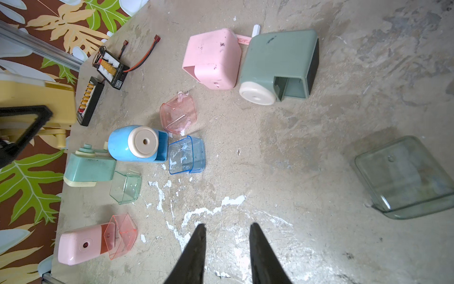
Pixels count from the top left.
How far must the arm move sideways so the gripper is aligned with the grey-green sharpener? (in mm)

right 54 mm

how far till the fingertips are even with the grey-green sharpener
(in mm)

around 127 mm

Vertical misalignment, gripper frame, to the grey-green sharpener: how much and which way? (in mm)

up 83 mm

